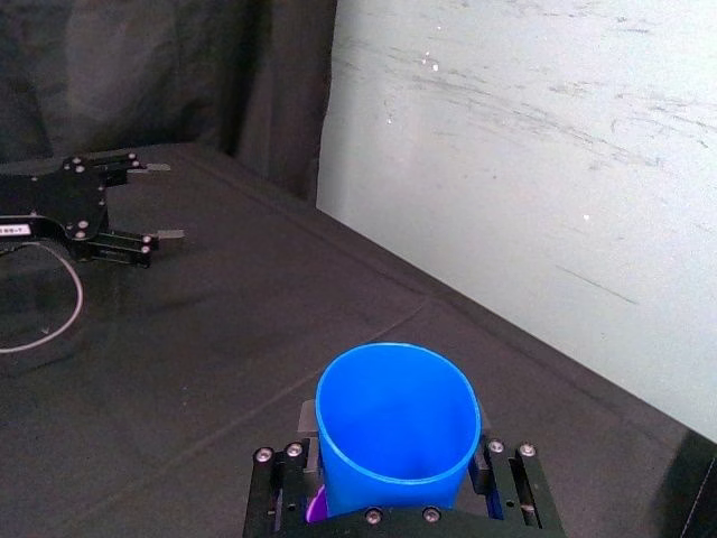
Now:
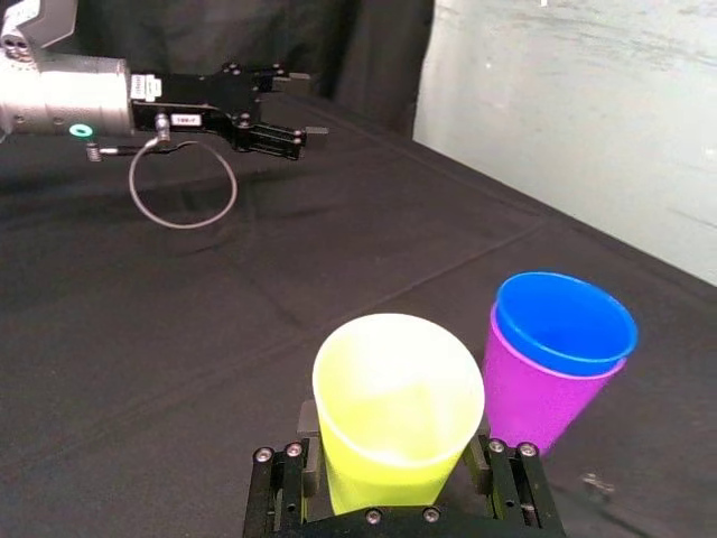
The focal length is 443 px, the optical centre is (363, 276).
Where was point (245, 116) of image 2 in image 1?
[83, 224]
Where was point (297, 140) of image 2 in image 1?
[145, 248]
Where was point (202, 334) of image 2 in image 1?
[21, 488]
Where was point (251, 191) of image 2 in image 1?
[117, 279]
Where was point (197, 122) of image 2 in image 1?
[25, 231]
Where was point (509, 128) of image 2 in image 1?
[412, 182]
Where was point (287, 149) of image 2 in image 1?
[135, 257]
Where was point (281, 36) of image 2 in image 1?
[173, 92]
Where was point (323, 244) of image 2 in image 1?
[190, 346]
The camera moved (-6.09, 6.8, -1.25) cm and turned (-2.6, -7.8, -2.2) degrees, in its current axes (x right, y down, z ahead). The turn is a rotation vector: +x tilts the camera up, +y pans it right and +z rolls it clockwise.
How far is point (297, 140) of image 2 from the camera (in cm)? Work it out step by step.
Match in image 1: (145, 248)
Lens distortion: small
With the camera's turn undone = (145, 248) rotated by (2.6, 7.8, 2.2) degrees = (216, 223)
Parallax in y = 223 − 140 = 83 px
Pixels from centre = 223 − 276 = -53 px
Depth = (focal length × move down − pixels from centre × move ahead) / parallax = (443 × 6.8 − (-53) × (-1.25)) / 83 = (3012.4 − 66.25) / 83 = 2946.15 / 83 = 35.5 cm
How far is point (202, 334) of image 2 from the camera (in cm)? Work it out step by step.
Match in image 1: (21, 488)
Lens distortion: small
With the camera's turn undone = (21, 488) rotated by (2.6, 7.8, 2.2) degrees = (107, 436)
Parallax in y = 436 − 334 = 102 px
Pixels from centre = 436 − 276 = 160 px
Depth = (focal length × move down − pixels from centre × move ahead) / parallax = (443 × 6.8 − 160 × (-1.25)) / 102 = (3012.4 − (-200)) / 102 = 3212.4 / 102 = 31.5 cm
